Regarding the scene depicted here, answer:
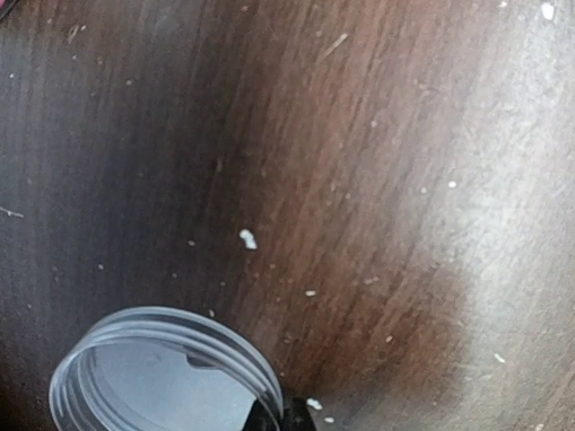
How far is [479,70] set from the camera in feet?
0.230

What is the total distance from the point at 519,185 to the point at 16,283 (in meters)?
0.159

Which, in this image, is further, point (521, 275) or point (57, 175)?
point (57, 175)

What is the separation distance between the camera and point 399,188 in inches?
3.14

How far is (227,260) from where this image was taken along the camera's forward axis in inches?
3.63

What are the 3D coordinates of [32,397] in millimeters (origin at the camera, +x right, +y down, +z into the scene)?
(-114, 82, 131)

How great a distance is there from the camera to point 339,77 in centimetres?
7.7

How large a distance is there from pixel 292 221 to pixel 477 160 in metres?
0.044

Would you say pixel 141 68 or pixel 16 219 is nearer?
pixel 141 68

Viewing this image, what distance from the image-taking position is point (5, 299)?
0.118m

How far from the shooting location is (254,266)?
0.298 feet

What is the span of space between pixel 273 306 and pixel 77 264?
0.205 feet

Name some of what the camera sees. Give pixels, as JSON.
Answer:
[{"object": "clear plastic lid", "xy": [158, 389]}]

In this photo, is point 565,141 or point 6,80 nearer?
point 565,141

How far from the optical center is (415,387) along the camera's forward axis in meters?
0.090

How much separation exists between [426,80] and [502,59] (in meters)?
0.018

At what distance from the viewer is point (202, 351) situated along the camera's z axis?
9.7 centimetres

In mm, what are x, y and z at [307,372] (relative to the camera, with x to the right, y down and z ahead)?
(6, 42, 95)
